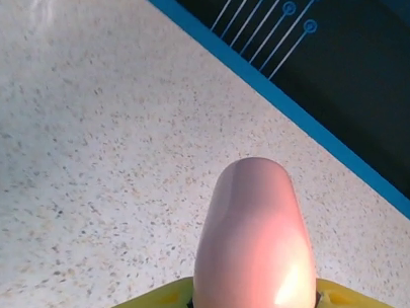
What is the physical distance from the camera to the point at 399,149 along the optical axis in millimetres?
527

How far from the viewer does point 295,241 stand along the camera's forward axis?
0.072m

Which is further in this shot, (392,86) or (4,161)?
(392,86)

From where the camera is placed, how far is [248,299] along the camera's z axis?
0.212 feet

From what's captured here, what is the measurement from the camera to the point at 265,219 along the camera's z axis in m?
0.073

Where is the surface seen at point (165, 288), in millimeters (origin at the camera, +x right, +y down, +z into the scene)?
(-8, 29, 85)

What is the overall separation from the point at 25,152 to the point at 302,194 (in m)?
0.267

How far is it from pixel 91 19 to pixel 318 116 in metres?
0.324

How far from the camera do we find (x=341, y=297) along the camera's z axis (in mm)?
78

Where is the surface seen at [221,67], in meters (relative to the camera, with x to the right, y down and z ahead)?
(0.021, -0.111, 0.506)

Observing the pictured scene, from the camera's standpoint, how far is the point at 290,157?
1.484 ft

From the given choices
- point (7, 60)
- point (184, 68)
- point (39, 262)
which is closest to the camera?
point (39, 262)

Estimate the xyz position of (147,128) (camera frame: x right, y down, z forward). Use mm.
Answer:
(-52, -24, 370)

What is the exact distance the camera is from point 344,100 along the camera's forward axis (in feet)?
1.748

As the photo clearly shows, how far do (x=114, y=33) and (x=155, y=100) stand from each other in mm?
100

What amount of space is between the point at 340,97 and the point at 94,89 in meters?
0.332

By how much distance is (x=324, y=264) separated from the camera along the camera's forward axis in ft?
1.195

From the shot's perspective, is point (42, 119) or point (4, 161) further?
point (42, 119)

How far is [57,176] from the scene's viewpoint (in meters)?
0.292

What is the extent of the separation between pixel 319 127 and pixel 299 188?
163mm

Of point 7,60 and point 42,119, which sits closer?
point 42,119

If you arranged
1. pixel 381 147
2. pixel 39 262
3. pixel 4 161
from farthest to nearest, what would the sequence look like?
1. pixel 381 147
2. pixel 4 161
3. pixel 39 262

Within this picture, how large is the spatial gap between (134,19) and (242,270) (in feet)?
1.499
